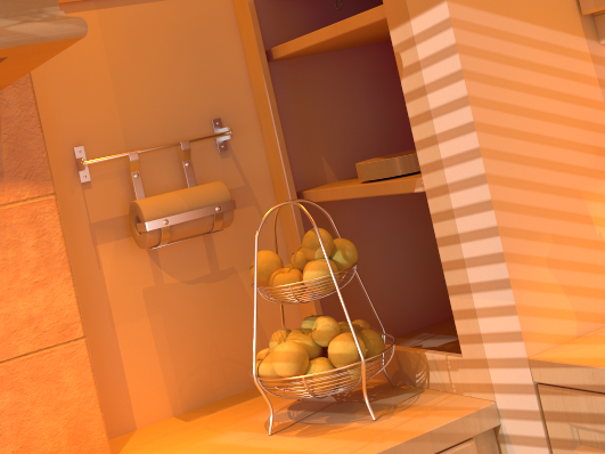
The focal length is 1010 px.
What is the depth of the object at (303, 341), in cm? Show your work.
Edge pixels: (289, 331), (321, 355)
True size ≈ 6.8 cm
Size in pixels = √((321 - 289)² + (355 - 331)²) = 40 px
Distance = focal length · true size / size in pixels = 1010 · 6.8 / 40 = 171.7 cm
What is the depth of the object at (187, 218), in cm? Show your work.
Edge pixels: (128, 226), (234, 201)
True size ≈ 21.1 cm
Size in pixels = √((234 - 128)² + (226 - 201)²) = 109 px
Distance = focal length · true size / size in pixels = 1010 · 21.1 / 109 = 195.5 cm
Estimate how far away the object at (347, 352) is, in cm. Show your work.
Edge pixels: (332, 363), (364, 342)
True size ≈ 6.4 cm
Size in pixels = √((364 - 332)² + (363 - 342)²) = 38 px
Distance = focal length · true size / size in pixels = 1010 · 6.4 / 38 = 170.1 cm
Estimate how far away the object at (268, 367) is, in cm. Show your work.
Edge pixels: (268, 349), (274, 380)
True size ≈ 5.3 cm
Size in pixels = √((274 - 268)² + (380 - 349)²) = 32 px
Distance = focal length · true size / size in pixels = 1010 · 5.3 / 32 = 167.3 cm
